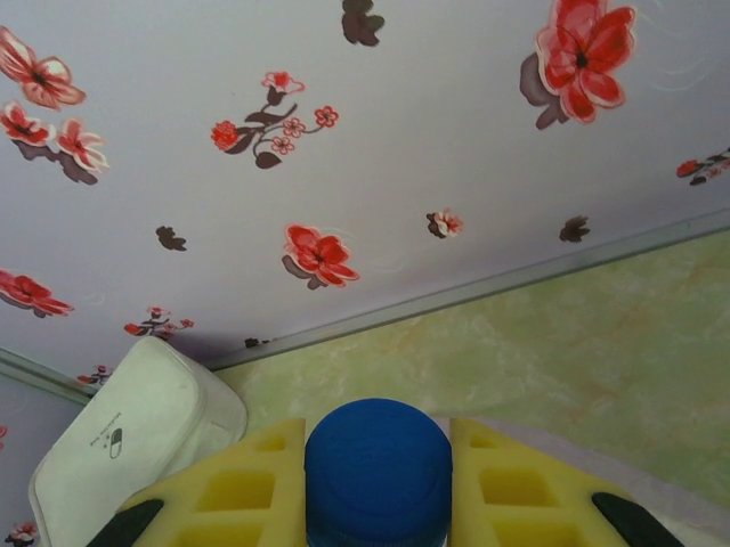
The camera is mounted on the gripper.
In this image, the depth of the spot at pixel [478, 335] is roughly 20 in.
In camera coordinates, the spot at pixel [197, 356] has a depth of 29 in.
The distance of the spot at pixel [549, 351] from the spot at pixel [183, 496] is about 18 in.
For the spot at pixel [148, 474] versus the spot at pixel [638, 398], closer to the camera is the spot at pixel [638, 398].
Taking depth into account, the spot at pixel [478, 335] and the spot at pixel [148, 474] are 16 in apart.
